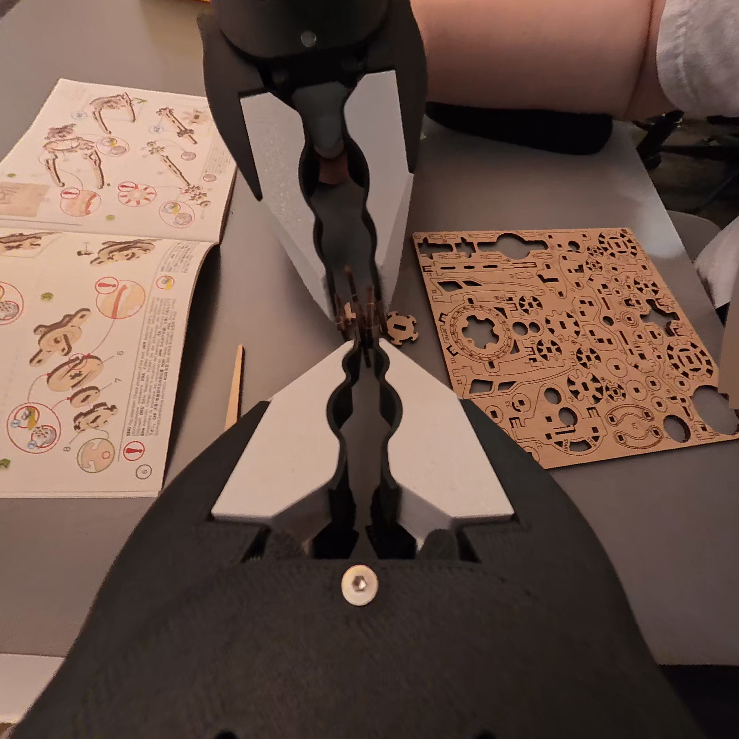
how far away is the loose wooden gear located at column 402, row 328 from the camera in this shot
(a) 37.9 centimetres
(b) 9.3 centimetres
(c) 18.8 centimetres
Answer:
(c) 18.8 centimetres
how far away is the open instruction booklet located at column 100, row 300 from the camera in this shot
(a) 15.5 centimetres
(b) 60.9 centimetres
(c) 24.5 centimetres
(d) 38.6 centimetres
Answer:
(a) 15.5 centimetres
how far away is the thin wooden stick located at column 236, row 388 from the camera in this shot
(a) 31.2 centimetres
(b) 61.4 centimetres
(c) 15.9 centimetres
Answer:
(c) 15.9 centimetres
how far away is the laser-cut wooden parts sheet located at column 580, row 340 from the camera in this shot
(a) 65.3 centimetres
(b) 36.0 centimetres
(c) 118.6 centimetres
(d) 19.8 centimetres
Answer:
(d) 19.8 centimetres
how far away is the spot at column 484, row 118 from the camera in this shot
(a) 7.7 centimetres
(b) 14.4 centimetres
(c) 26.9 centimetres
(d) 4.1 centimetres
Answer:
(c) 26.9 centimetres
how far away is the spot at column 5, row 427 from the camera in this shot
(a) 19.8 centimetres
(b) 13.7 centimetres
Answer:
(b) 13.7 centimetres
